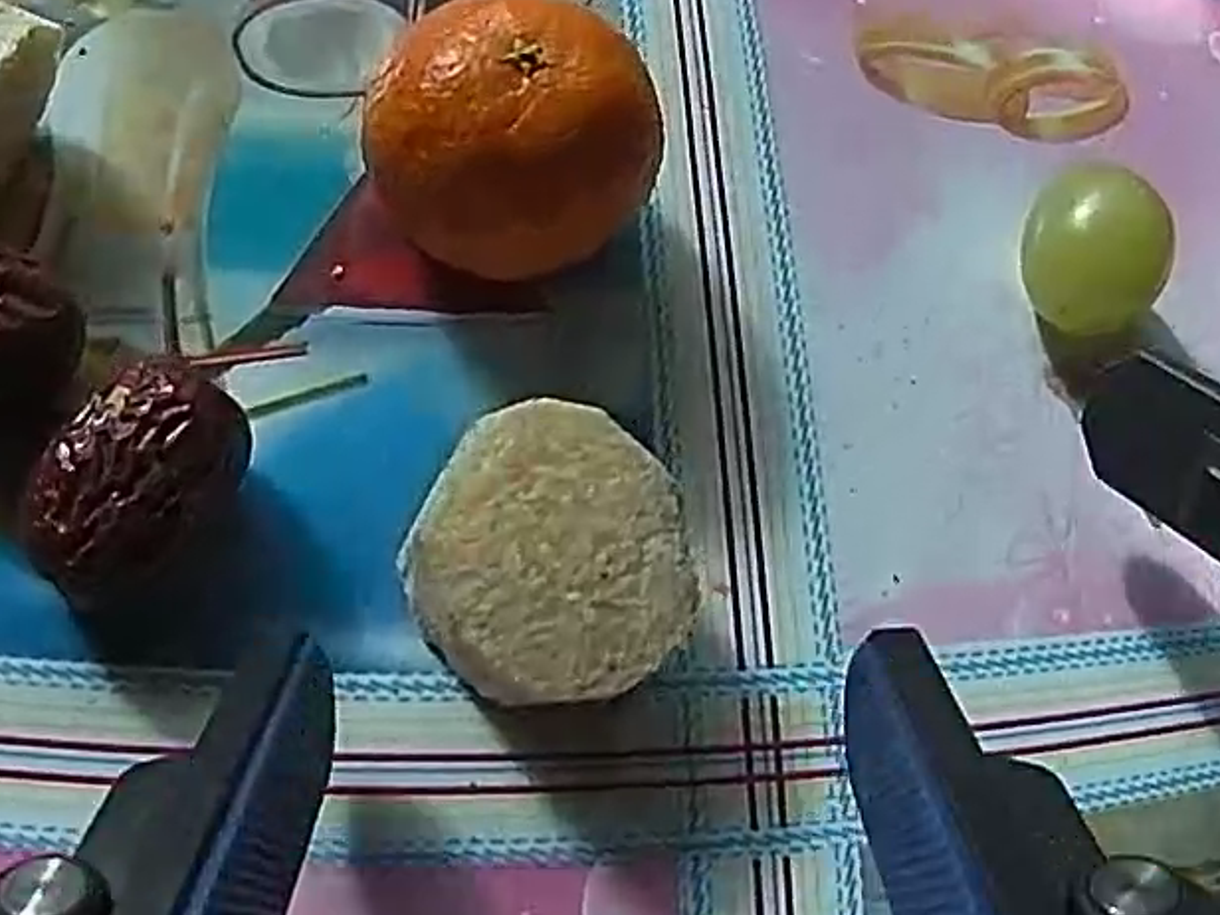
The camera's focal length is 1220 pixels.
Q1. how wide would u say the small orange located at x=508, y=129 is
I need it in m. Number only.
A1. 0.035

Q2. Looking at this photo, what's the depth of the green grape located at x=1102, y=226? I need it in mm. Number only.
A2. 162

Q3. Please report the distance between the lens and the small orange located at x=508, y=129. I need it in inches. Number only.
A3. 5.3

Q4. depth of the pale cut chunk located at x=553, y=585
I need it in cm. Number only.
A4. 12.1

